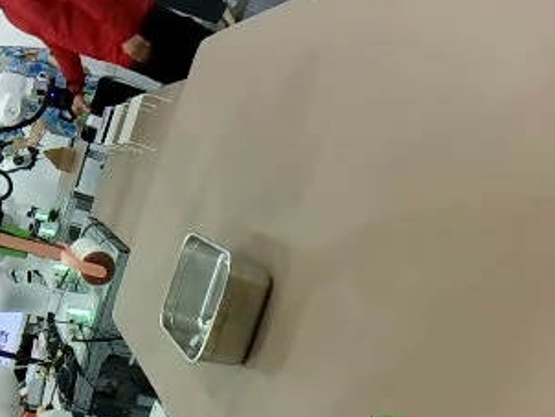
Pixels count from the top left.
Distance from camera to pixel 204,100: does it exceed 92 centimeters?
yes
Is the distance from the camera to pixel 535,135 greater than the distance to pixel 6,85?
no
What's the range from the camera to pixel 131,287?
120.6 centimeters
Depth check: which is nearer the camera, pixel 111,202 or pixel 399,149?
pixel 399,149
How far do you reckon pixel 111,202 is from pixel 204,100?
164.3 centimeters
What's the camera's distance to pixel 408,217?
52.7 centimeters
